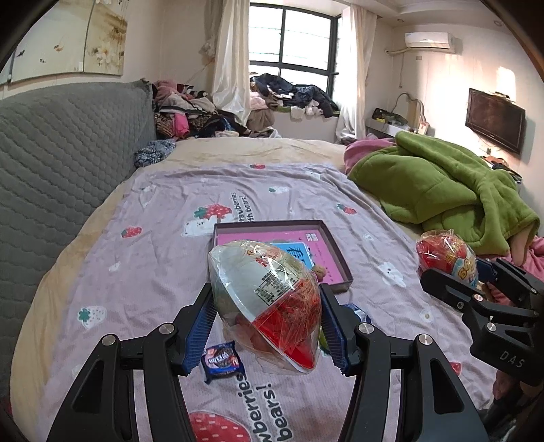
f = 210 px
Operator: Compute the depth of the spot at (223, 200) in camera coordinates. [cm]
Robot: The spot at (223, 200) sits about 68.9 centimetres away.
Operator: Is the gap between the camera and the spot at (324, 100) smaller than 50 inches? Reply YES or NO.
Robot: NO
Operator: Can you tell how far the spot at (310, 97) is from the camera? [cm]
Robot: I'd say 241.9 centimetres.
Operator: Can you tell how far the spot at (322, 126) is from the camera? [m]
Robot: It's roughly 2.675 metres from the lens.
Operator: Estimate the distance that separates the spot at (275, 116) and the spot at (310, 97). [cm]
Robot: That's roughly 58.8 centimetres.
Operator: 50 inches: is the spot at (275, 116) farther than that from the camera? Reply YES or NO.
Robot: YES
